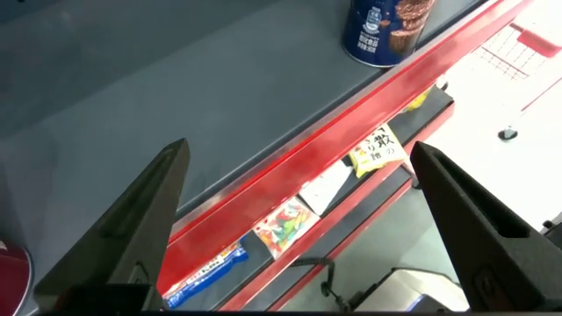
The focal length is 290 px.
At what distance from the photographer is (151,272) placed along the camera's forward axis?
8.9 cm

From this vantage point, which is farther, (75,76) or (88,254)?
(75,76)

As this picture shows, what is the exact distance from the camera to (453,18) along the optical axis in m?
0.29

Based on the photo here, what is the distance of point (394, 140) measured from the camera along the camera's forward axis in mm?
668

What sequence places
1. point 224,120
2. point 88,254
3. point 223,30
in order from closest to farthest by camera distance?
point 88,254
point 224,120
point 223,30

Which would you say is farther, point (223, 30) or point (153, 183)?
point (223, 30)

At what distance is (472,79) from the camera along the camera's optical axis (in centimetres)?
77.3

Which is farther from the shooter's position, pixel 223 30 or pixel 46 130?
pixel 223 30

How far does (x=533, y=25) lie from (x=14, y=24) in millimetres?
895

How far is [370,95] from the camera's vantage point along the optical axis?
245 millimetres

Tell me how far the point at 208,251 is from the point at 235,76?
5.94 inches

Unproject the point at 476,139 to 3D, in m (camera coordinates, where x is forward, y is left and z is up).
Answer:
(1.354, -0.944, 0.111)

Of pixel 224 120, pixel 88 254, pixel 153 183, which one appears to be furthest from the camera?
pixel 224 120

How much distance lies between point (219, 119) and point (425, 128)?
0.65 m

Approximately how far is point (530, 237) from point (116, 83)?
0.972 ft

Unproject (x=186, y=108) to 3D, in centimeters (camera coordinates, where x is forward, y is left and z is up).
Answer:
(24.1, 7.8, 4.6)

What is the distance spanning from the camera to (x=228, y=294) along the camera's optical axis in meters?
0.56

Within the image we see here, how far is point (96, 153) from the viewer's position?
0.22 m

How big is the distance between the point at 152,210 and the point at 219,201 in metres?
0.11

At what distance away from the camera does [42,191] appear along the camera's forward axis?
0.21m

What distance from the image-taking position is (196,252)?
0.676 feet

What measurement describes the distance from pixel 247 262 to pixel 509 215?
55.9 cm

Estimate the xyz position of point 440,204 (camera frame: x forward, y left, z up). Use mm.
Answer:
(104, -59, -16)
